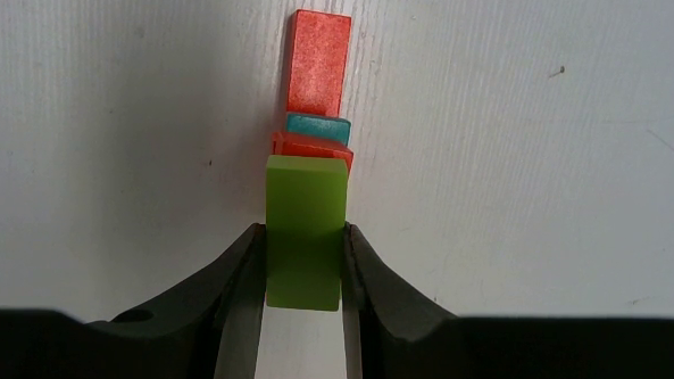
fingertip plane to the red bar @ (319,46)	0.094 m
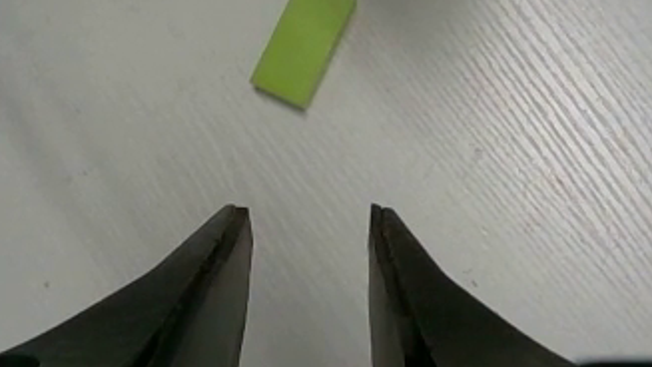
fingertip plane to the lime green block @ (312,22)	0.155 m
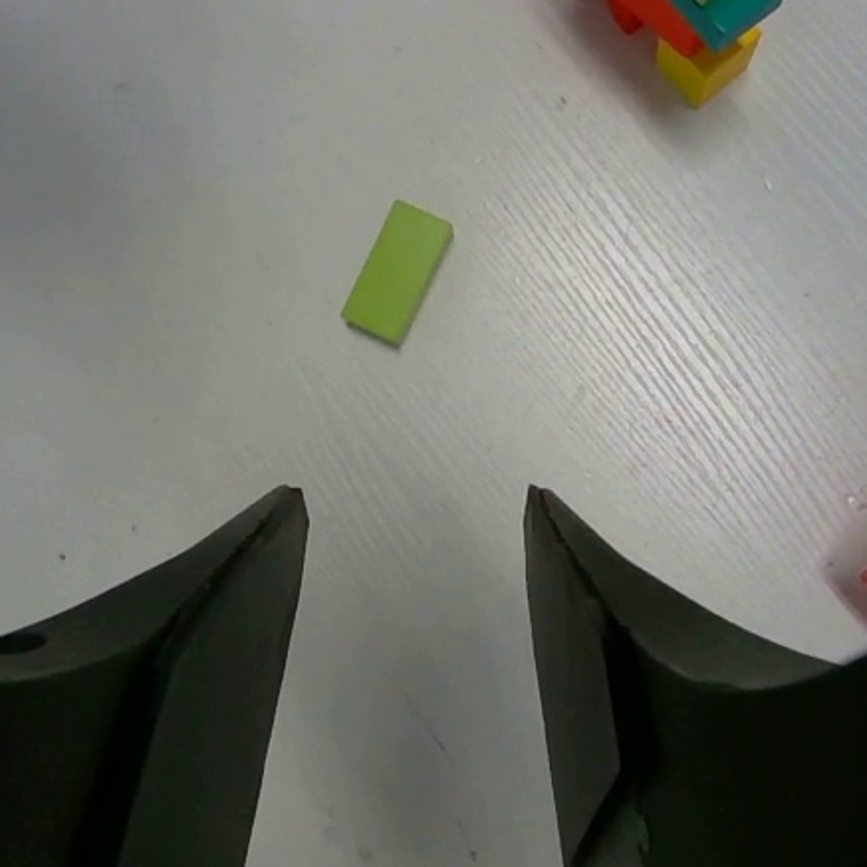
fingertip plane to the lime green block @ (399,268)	0.151 m
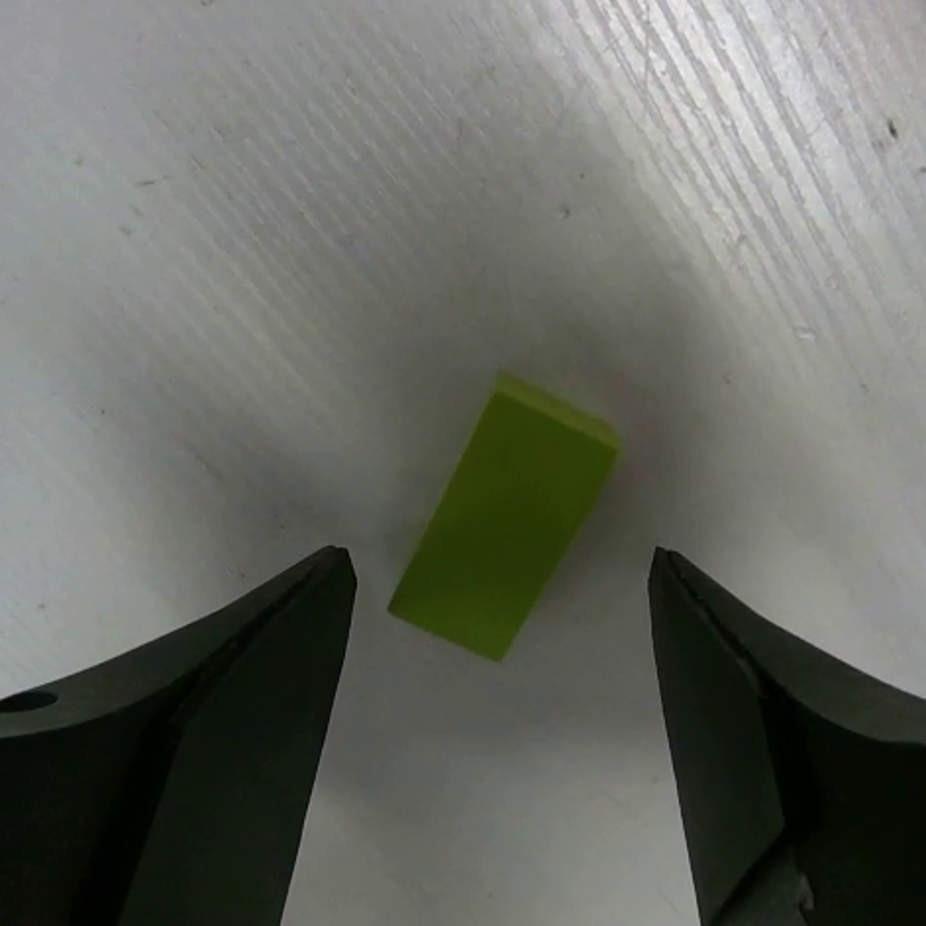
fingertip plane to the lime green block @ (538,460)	0.005 m
